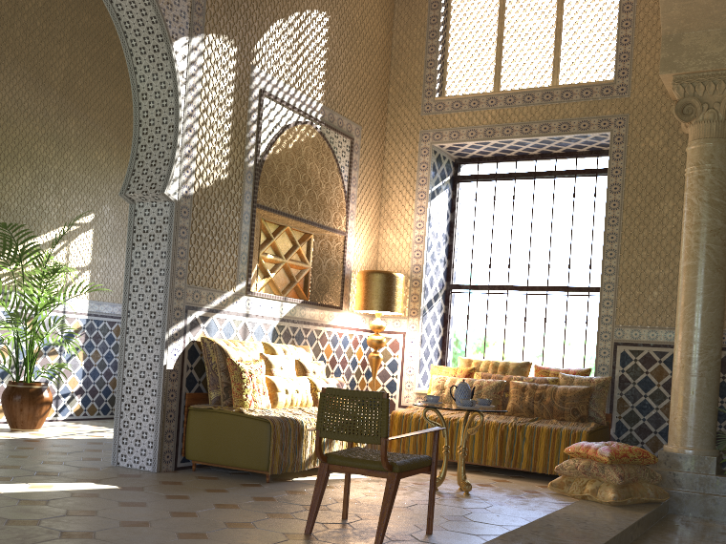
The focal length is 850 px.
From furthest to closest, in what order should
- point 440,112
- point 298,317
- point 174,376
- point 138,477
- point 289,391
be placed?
point 440,112
point 298,317
point 289,391
point 174,376
point 138,477

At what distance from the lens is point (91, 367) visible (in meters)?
15.2

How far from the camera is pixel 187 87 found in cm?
995

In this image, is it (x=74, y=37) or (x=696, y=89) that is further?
(x=74, y=37)

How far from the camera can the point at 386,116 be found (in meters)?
14.3

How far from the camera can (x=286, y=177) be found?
11696mm

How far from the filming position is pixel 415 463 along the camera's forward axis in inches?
270

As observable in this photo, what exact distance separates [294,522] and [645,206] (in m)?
7.44

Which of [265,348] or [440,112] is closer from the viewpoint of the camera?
[265,348]

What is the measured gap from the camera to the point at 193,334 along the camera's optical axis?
10014 millimetres

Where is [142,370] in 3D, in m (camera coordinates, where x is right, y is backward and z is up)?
(-2.54, -9.66, -1.14)

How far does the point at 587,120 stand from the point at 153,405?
7.48 meters

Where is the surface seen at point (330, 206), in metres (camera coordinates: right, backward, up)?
(-0.48, -12.74, 0.96)

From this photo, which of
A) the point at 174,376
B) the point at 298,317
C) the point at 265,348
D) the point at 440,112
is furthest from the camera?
the point at 440,112

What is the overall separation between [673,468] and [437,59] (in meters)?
7.33

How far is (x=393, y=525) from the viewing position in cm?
731

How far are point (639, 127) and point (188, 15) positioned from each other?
21.1 ft

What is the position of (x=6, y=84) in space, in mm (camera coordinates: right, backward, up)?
(-5697, -13786, 2979)

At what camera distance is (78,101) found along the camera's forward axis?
15099 mm

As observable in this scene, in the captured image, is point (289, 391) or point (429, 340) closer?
point (289, 391)

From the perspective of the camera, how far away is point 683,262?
11.0m

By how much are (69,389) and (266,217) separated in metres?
5.72

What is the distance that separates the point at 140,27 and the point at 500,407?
684 cm
